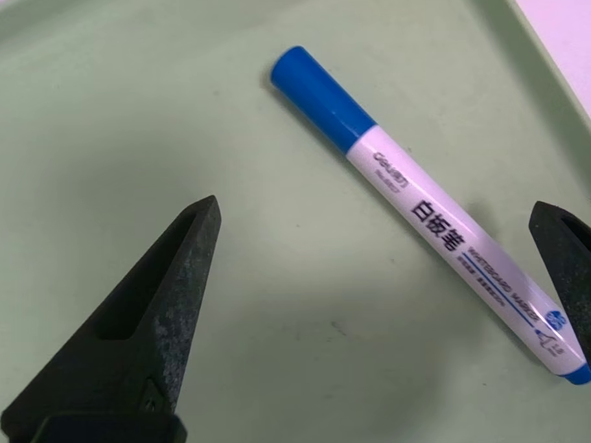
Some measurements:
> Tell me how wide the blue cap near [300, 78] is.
roughly 15 mm
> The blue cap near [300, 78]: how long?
roughly 37 mm
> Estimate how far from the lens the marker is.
roughly 132 mm
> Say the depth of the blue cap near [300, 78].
roughly 137 mm
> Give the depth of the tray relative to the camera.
roughly 152 mm
